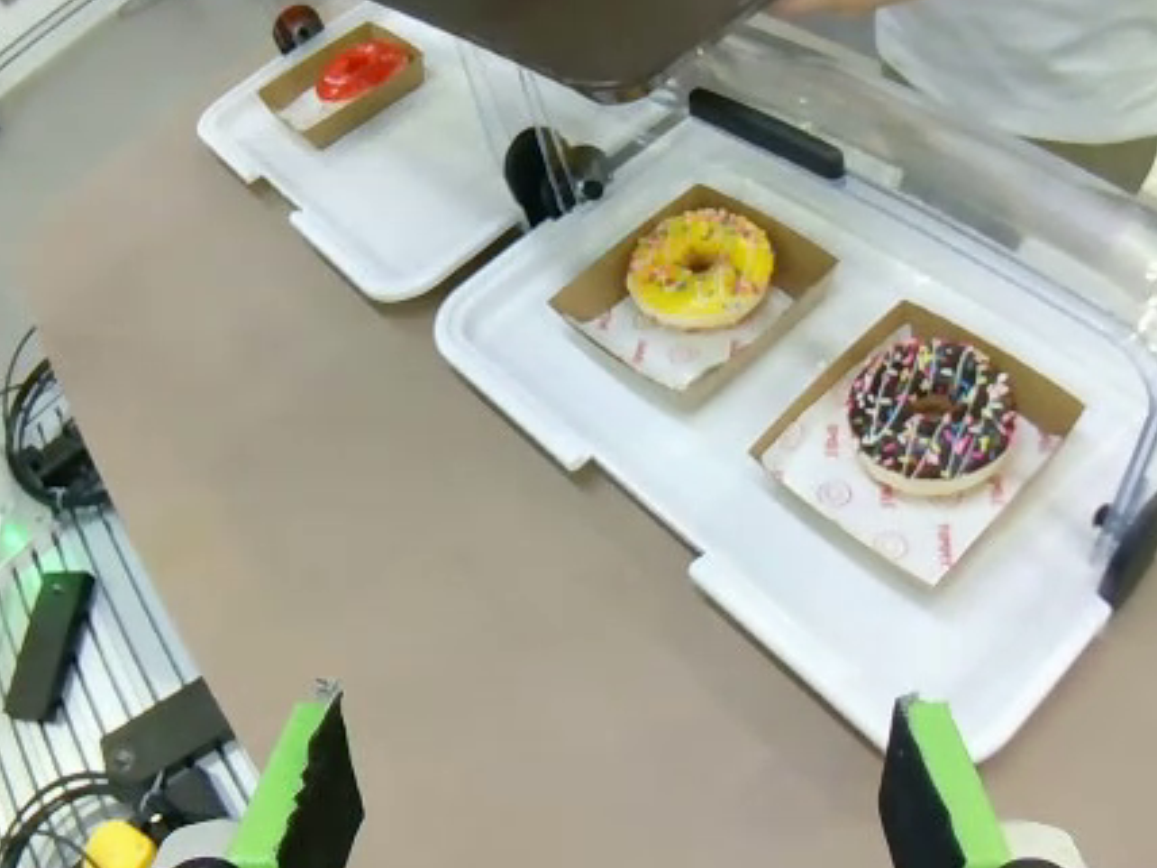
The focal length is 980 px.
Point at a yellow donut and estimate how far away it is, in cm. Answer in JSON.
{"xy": [704, 266], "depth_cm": 62.2}
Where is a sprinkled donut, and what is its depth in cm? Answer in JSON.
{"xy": [931, 401], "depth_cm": 49.9}
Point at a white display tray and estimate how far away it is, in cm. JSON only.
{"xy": [985, 644], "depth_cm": 44.8}
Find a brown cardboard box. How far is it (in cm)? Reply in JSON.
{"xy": [277, 93], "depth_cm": 93.6}
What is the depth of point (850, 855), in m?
0.419
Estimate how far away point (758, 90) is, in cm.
44.0
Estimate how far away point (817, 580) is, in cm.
49.6
